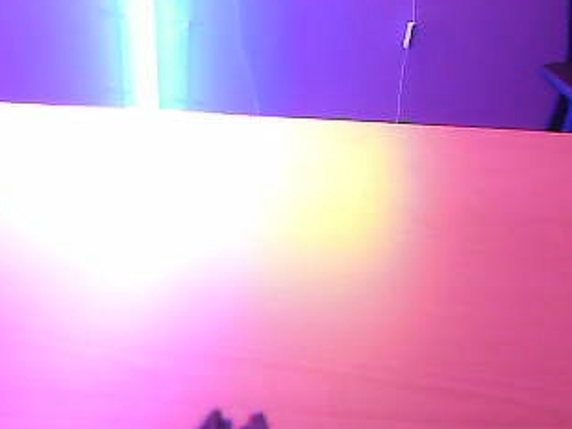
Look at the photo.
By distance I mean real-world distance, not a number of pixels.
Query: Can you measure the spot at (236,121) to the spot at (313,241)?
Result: 0.238 m
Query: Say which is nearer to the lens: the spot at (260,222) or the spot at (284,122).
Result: The spot at (260,222)
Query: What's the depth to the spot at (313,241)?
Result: 0.545 m
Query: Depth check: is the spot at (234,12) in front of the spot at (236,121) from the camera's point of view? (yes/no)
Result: No
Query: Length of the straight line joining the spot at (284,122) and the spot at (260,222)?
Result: 0.197 m
